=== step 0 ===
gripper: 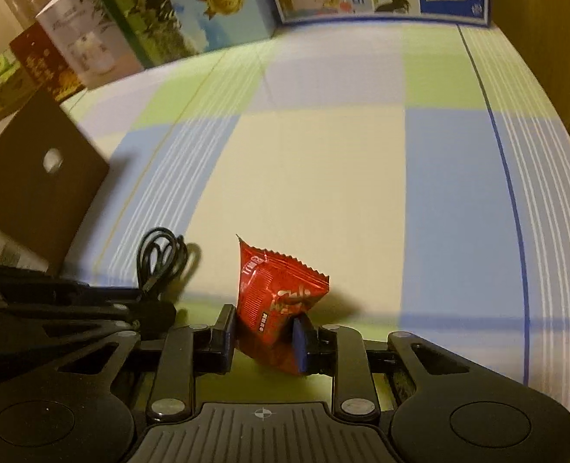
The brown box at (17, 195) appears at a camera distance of 191 millimeters.
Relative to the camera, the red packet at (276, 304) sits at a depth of 122 millimeters.
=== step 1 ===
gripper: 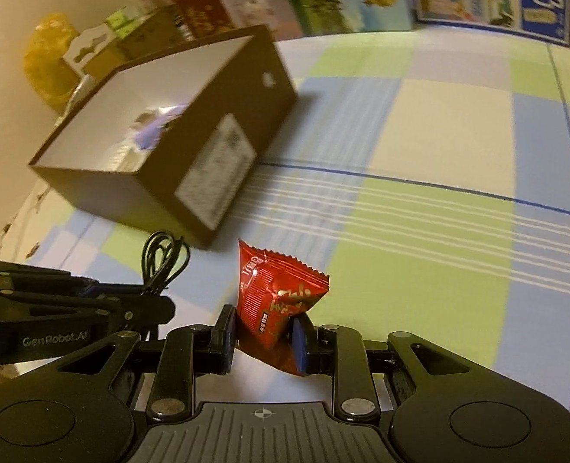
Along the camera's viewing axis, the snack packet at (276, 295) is 122 millimeters out.
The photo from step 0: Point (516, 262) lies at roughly 155 millimeters from the camera.
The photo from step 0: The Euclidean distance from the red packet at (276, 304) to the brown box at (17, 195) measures 228 millimeters.
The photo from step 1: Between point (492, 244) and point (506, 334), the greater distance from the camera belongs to point (492, 244).
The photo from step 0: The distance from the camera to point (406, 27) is 313 millimeters.
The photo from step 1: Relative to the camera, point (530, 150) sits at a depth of 252 millimeters.
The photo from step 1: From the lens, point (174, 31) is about 1173 millimeters away.
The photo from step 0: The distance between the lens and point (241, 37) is 363 millimeters.
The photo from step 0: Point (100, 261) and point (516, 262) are 300 millimeters apart.
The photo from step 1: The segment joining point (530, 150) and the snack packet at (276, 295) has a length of 307 millimeters.
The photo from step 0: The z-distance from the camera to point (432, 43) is 285 millimeters.
